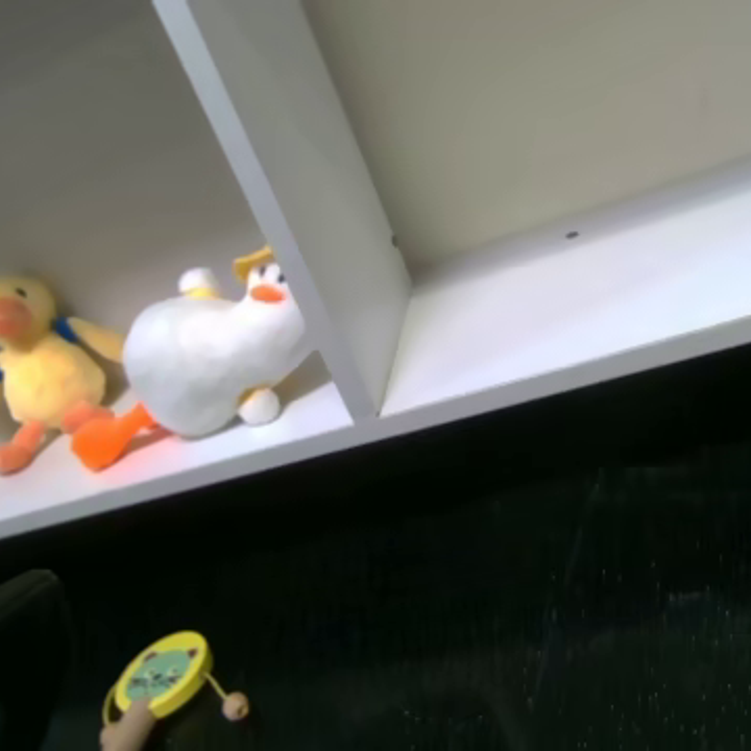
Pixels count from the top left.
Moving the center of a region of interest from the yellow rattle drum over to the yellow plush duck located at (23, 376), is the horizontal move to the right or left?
left
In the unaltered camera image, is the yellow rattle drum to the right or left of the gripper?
left
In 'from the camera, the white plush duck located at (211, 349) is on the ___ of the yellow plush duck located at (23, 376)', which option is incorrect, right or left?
left
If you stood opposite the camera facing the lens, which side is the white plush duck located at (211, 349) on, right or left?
right
